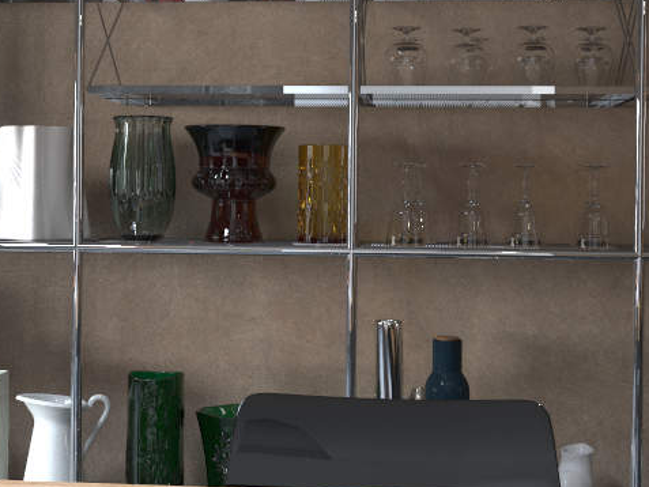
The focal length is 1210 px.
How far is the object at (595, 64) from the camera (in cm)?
262.0
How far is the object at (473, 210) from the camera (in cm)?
264.7
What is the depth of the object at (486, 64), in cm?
264.4
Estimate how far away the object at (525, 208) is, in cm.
262.1
